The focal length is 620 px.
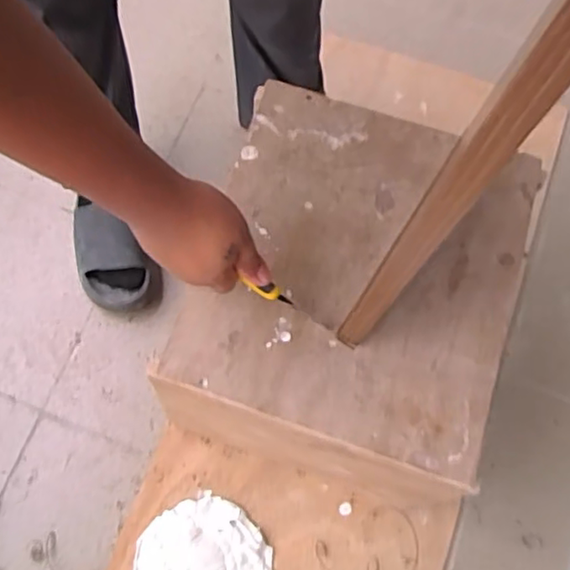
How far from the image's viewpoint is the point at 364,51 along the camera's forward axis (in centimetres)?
110.9

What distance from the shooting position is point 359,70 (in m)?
1.102

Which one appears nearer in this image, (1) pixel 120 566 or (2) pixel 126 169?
(2) pixel 126 169

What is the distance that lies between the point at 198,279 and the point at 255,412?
0.142m

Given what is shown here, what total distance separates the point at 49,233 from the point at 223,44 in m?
0.452

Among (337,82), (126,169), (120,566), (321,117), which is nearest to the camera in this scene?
(126,169)

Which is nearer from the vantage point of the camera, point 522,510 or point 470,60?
point 522,510

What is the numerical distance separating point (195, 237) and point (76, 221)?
48.8 cm

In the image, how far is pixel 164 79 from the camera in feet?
3.442

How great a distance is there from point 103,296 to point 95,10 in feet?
1.209

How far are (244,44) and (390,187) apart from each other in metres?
0.342

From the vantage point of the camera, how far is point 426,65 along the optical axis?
1.073 meters

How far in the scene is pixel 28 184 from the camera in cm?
95.7

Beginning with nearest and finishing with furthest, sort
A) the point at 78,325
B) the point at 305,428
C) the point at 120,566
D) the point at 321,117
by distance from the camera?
the point at 305,428 → the point at 321,117 → the point at 120,566 → the point at 78,325

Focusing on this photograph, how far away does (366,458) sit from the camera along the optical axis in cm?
57.5

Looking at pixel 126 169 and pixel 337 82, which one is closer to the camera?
pixel 126 169

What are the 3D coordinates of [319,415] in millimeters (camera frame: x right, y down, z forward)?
(31, 119, 568)

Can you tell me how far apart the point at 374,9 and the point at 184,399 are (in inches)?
32.56

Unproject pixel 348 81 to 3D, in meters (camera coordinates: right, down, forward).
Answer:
(0.105, -0.343, 1.090)

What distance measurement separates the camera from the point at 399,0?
3.752 ft

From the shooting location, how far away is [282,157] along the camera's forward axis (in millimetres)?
659

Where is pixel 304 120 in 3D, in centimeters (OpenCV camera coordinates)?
(1.9, -17.3, 67.6)

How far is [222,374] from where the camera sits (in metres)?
0.575
